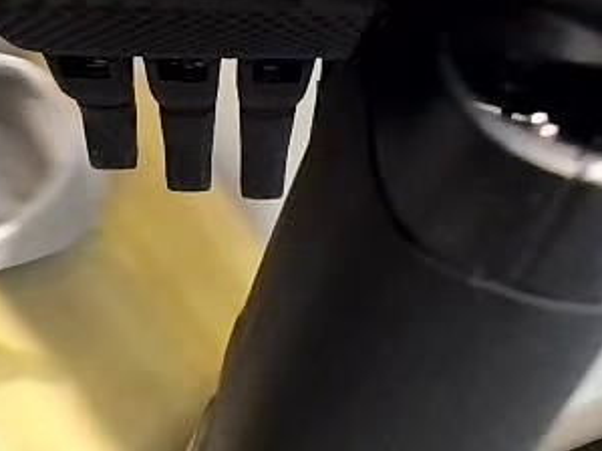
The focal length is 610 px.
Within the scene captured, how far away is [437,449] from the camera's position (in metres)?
0.081

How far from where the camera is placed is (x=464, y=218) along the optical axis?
6.4 cm

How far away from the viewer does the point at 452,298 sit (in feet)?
0.227

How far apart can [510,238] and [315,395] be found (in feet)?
0.111

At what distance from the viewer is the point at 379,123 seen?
65mm

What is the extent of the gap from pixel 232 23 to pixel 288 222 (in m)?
0.027

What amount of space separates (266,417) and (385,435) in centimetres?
1.8

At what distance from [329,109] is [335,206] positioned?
11 millimetres

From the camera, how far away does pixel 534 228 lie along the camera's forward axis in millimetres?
63

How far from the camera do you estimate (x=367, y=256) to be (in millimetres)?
71

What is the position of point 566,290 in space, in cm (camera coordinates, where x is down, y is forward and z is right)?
(0.7, 6.7, 2.7)

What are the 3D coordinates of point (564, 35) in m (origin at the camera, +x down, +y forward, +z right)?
(-0.019, 0.062, 0.026)

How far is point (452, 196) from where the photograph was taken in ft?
0.207

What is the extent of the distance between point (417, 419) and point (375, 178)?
0.103ft

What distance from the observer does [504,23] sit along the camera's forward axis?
2.42 inches

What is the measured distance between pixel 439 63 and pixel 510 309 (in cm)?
2.8

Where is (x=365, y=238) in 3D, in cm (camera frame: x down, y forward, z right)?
(0.1, 7.0, 0.7)

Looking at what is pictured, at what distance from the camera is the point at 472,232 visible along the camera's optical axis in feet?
0.212
